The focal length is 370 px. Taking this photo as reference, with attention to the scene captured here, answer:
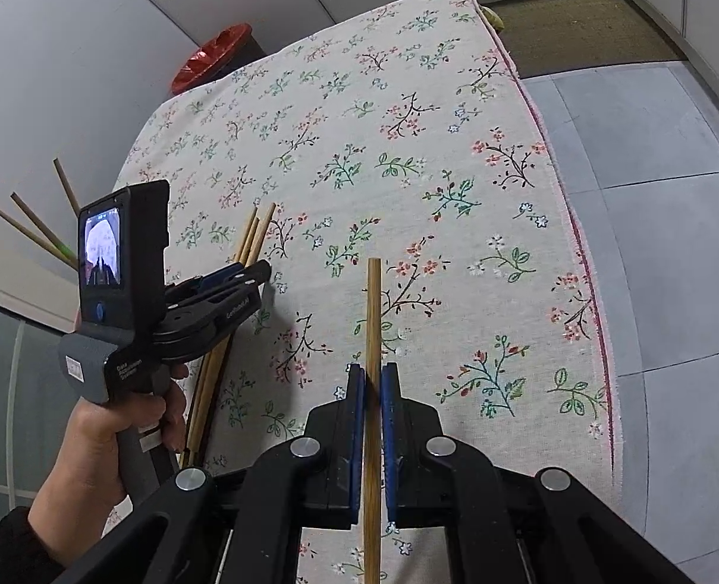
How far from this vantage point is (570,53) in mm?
582

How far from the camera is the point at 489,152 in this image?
0.780 feet

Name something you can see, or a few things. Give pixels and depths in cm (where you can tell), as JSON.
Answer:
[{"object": "red bin", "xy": [212, 56]}, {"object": "floral tablecloth", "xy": [423, 94], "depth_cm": 28.8}]

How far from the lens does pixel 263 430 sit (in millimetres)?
253

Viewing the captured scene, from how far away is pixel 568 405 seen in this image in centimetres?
16.2

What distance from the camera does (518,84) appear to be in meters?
0.252

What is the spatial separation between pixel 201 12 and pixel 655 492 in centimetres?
142.9

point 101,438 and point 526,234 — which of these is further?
point 526,234

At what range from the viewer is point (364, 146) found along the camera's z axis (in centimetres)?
30.0

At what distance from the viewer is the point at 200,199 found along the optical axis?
40.4 centimetres

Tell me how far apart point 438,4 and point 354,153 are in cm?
24.4

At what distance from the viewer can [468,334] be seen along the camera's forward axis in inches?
8.04

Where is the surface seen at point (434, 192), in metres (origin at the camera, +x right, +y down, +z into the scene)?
(0.053, -0.071, 0.252)

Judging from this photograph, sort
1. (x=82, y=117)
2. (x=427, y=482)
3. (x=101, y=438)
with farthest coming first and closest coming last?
(x=82, y=117), (x=101, y=438), (x=427, y=482)

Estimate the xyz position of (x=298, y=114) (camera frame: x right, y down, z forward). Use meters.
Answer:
(-0.068, -0.194, 0.365)

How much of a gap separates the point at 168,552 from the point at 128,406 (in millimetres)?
141

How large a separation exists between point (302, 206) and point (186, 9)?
3.123ft

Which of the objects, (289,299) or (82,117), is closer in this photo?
(289,299)
